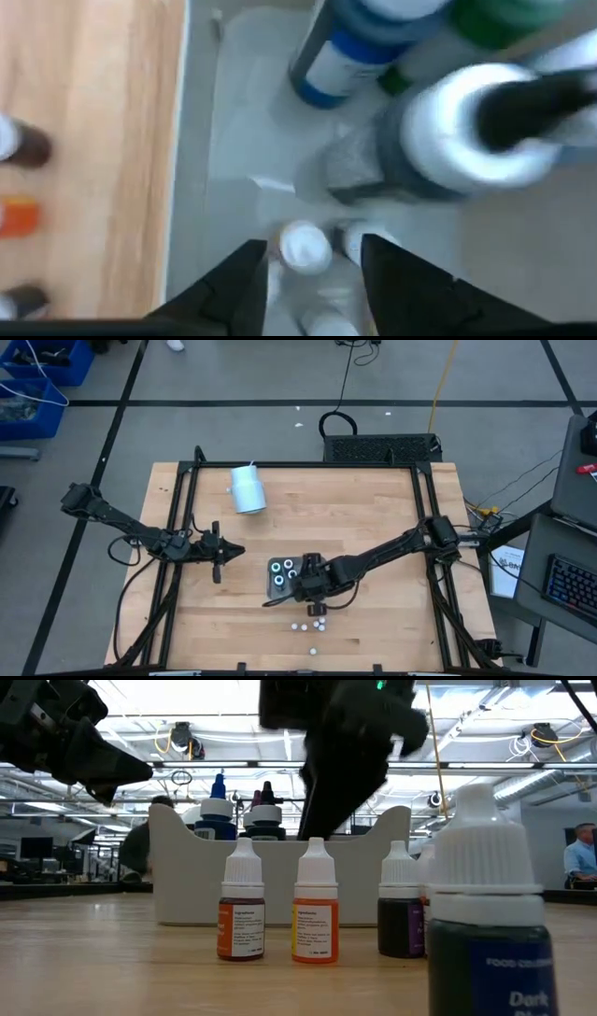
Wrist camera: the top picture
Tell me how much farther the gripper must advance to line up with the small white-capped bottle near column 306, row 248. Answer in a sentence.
The axial distance from the jaws to the small white-capped bottle near column 306, row 248 is 17 mm.
